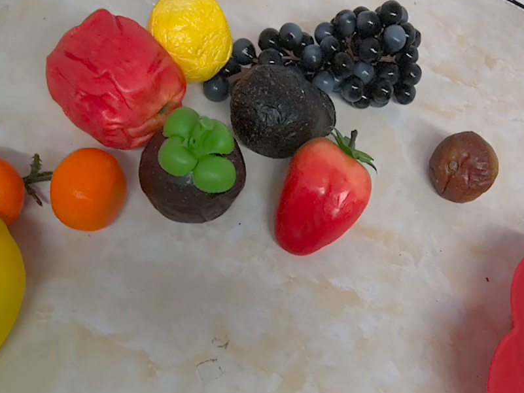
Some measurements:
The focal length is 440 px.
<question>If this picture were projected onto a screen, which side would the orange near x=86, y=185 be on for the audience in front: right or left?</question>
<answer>left</answer>
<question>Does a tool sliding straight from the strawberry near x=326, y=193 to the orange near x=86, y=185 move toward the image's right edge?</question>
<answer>no</answer>
